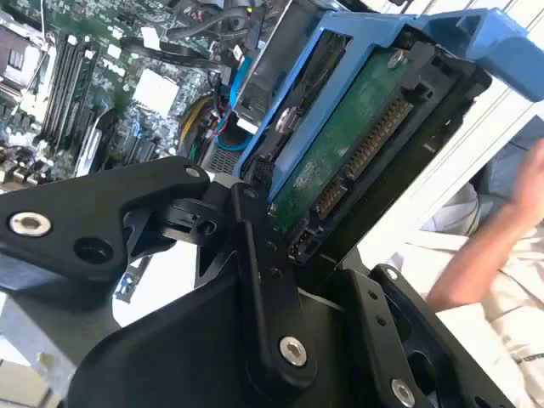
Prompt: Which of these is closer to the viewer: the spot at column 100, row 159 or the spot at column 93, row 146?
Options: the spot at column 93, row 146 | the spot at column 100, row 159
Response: the spot at column 93, row 146

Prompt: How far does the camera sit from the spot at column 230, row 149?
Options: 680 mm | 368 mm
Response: 368 mm

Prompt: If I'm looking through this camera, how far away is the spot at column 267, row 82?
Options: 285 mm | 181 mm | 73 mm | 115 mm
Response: 285 mm

